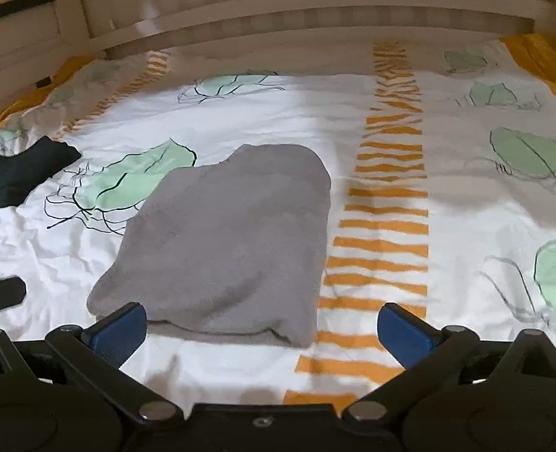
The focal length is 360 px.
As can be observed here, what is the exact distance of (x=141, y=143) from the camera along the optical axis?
0.673 metres

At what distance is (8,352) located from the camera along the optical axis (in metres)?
0.063

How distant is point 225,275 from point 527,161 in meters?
0.418

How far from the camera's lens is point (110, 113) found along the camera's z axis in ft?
2.859

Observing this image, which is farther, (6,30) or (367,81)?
(6,30)

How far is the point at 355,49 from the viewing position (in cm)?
89.6

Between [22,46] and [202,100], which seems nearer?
[202,100]

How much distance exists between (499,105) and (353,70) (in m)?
0.373

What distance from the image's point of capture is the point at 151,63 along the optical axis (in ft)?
3.730

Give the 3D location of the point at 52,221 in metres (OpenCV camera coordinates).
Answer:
(-0.352, -0.007, 0.475)

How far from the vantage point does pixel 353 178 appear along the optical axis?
43.9 cm

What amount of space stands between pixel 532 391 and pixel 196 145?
0.625 m

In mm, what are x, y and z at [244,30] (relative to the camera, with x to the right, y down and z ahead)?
(-111, -680, 1102)

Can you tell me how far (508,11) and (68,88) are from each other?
145.1 cm

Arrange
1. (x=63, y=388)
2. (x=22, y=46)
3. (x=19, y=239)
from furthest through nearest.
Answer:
(x=22, y=46)
(x=19, y=239)
(x=63, y=388)

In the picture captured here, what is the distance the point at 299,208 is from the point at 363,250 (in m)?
0.081

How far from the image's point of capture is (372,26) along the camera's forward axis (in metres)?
0.944

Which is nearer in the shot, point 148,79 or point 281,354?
point 281,354

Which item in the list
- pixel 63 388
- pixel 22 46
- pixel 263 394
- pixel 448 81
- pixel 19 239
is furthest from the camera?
pixel 22 46

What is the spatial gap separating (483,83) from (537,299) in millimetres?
597

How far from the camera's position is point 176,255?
0.298 metres

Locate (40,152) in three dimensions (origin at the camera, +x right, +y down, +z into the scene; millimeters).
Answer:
(-519, -163, 642)

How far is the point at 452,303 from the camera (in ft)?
0.849
